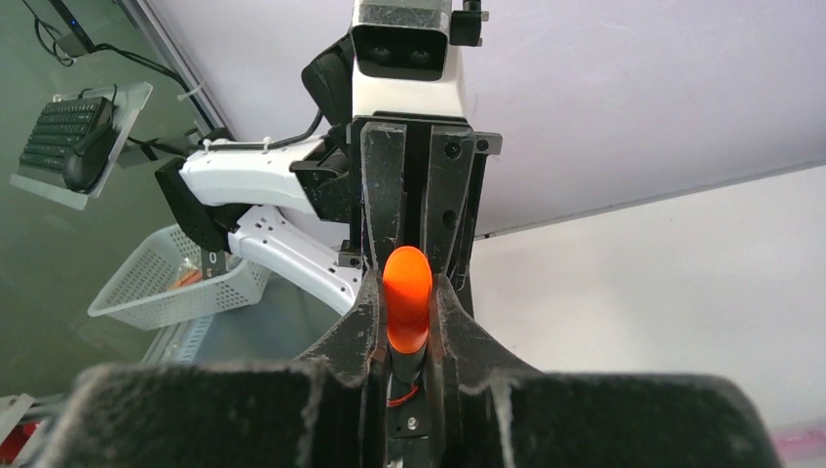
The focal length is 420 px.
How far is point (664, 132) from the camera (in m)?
0.70
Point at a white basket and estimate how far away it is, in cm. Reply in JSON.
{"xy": [138, 275], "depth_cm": 86.5}
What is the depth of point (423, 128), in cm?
20.4
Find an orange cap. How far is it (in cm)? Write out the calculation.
Position in the image: (408, 275)
Edges: (386, 299), (429, 299)
Apparent size = 429 - 386 = 43 px
Real size ≈ 1.2 cm
Depth = focal length · real size / apparent size = 420 · 1.2 / 43 = 11.7 cm
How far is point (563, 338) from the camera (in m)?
0.51
